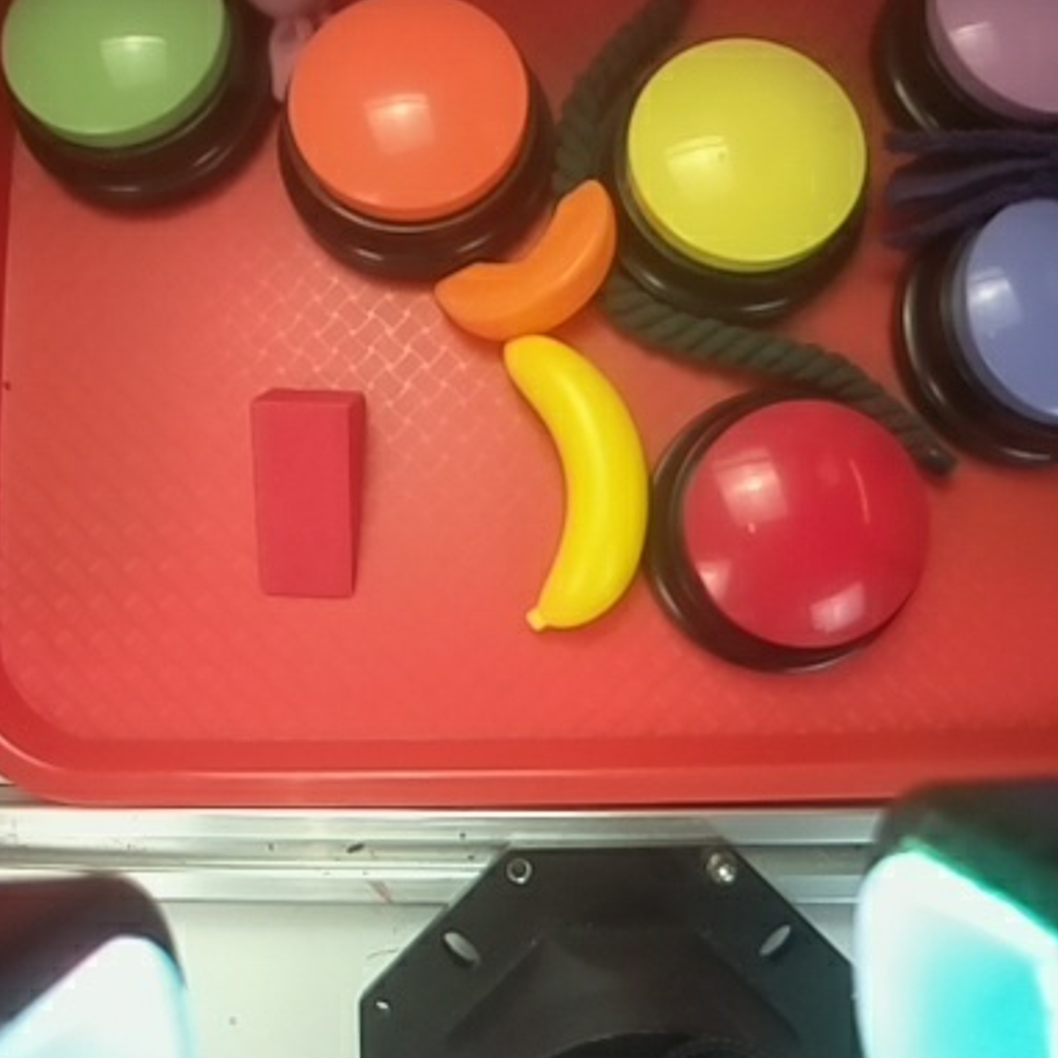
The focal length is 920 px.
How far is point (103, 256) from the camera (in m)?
0.289
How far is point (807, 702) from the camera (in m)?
0.289
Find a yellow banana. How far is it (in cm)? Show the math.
Location: (591, 480)
Endpoints: (569, 346), (593, 619)
Size in the image = sqrt((593 - 569)^2 + (619 - 346)^2) = 274 px
Actual size ≈ 8.2 cm
Depth = focal length * actual size / size in the image = 920 * 8.2 / 274 = 27.5 cm
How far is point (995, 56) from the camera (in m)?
0.274
